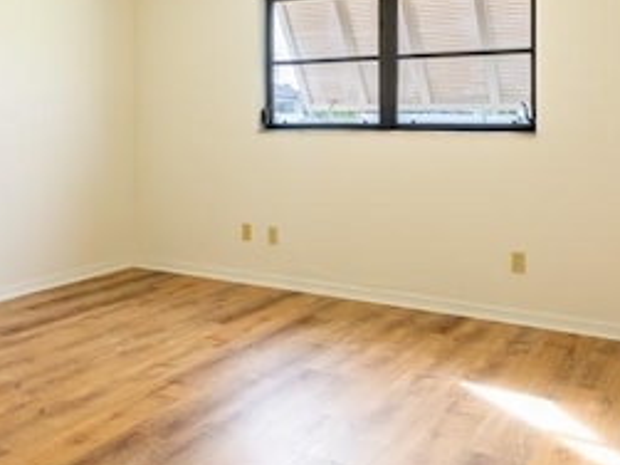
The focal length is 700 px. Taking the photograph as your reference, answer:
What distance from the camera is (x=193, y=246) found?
17.1 feet

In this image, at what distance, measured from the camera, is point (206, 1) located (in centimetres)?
486

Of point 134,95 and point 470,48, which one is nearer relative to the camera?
point 470,48

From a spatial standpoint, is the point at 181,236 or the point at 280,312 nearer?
the point at 280,312

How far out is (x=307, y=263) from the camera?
15.6 feet

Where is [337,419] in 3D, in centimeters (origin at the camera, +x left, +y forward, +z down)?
(-10, 282, 69)

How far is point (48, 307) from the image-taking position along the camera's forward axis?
169 inches

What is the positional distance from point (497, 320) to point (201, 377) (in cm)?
177

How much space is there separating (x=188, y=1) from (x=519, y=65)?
2.45 m

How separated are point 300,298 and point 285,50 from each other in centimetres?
170

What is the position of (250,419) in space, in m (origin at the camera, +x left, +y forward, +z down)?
(0.23, 2.81, 0.69)

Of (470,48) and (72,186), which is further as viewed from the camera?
(72,186)

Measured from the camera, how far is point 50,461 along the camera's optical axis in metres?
2.47

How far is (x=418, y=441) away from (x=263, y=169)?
2591 mm

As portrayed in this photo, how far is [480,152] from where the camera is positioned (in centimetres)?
403

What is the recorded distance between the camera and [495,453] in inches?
100

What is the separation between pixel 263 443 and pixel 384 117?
94.4 inches

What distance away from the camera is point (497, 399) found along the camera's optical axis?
3.00 metres

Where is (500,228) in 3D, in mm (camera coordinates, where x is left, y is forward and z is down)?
(-1075, 4037, -45)

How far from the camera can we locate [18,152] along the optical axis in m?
4.48

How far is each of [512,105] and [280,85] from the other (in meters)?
1.64
